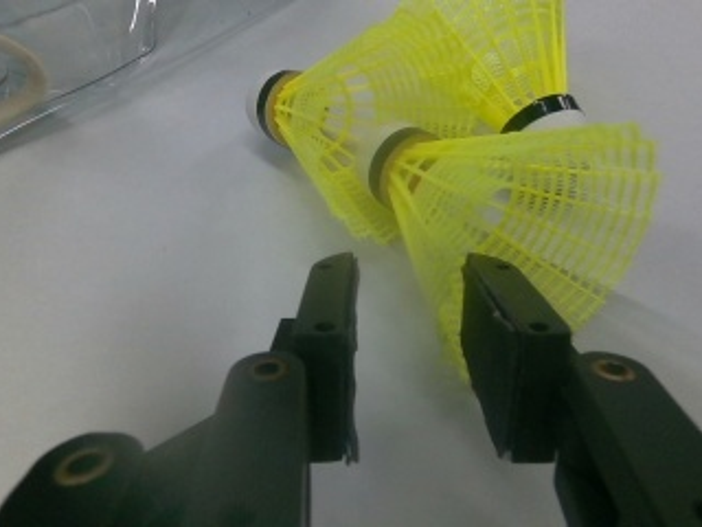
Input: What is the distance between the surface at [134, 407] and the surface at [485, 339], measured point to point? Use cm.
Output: 9.8 cm
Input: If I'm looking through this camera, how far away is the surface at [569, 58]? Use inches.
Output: 7.9 in
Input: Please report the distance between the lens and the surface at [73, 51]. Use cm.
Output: 24.8 cm
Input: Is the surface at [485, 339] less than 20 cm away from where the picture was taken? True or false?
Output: true
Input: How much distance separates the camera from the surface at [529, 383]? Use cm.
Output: 7.1 cm
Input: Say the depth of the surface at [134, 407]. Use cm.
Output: 13.0 cm
